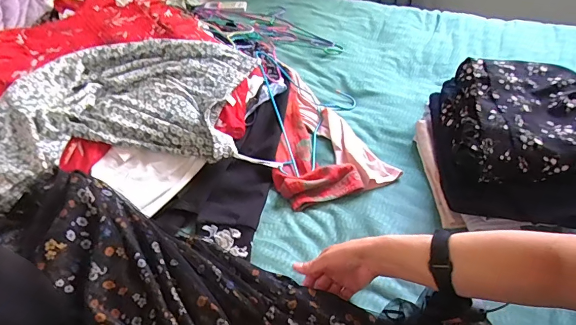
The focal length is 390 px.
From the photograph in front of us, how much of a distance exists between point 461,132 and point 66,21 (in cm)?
89.5

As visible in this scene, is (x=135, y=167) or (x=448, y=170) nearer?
(x=448, y=170)

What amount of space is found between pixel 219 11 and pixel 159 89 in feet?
1.675

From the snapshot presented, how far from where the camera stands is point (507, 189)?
594mm

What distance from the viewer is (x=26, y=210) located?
0.587 metres

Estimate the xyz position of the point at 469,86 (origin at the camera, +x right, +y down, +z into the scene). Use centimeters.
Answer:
(32.1, -13.3, 68.1)

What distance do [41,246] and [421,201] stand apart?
597mm

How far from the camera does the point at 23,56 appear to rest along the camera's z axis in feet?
2.801

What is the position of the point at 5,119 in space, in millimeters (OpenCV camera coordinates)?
(-499, -75, 722)

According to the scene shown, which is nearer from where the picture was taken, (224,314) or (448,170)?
(224,314)

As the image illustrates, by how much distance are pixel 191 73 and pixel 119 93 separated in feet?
0.485

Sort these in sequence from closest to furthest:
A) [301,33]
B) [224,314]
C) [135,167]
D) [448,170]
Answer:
[224,314]
[448,170]
[135,167]
[301,33]

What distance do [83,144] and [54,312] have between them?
311 mm

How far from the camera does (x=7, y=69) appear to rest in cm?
82.6

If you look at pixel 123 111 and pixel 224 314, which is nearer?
pixel 224 314

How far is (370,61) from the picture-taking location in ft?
3.438

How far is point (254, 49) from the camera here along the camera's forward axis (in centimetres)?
103.6

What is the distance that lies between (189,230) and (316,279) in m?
0.252

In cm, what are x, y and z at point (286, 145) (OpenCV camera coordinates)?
(-0.2, -3.4, 81.1)

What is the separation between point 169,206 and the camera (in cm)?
69.1

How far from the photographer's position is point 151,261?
576mm

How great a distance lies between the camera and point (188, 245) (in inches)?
24.39

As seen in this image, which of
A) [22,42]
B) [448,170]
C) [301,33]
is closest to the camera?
[448,170]
